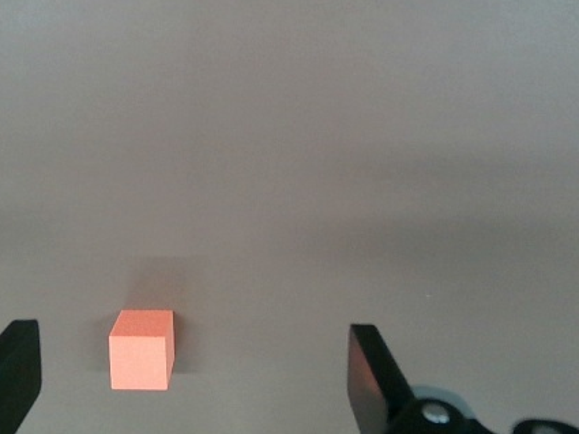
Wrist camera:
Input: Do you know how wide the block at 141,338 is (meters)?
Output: 0.068 meters
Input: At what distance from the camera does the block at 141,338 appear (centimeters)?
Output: 55.3 centimeters
